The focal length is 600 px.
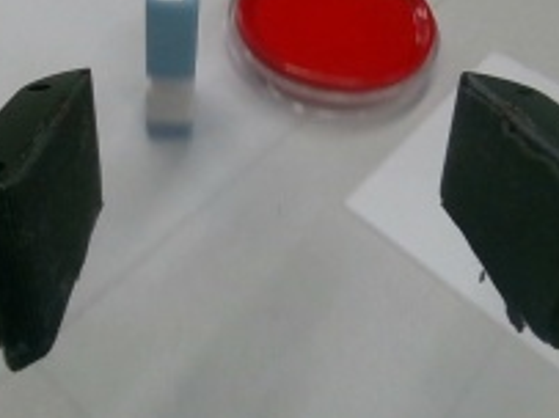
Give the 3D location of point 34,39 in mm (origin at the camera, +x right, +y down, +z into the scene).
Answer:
(-93, -64, 217)

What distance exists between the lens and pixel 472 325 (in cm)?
18.1

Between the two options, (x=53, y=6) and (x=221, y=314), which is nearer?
(x=221, y=314)

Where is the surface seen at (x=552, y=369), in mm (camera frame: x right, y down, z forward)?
(76, 45, 178)

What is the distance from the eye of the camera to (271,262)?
183 millimetres

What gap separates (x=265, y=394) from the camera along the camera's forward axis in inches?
6.40

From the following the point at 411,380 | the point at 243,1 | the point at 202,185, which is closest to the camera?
the point at 411,380

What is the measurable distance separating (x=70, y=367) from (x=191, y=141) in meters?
0.082

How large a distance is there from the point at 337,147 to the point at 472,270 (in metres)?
0.059

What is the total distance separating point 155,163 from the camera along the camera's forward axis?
0.195 meters

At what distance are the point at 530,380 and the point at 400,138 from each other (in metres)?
0.087

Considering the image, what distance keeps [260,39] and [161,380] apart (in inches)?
4.77

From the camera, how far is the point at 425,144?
213 millimetres

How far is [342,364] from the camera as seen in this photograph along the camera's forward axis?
17.0 centimetres

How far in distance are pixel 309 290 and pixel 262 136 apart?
0.190ft

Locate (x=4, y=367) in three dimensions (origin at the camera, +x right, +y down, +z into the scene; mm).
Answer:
(-74, 42, 157)

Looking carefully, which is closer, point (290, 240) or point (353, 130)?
point (290, 240)

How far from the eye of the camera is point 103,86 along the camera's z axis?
0.686ft

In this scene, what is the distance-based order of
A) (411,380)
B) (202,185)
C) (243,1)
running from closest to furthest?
(411,380)
(202,185)
(243,1)

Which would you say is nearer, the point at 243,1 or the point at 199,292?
the point at 199,292

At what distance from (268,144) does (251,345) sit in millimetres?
70

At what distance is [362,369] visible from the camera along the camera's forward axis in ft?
0.557

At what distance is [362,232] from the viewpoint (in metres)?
0.192
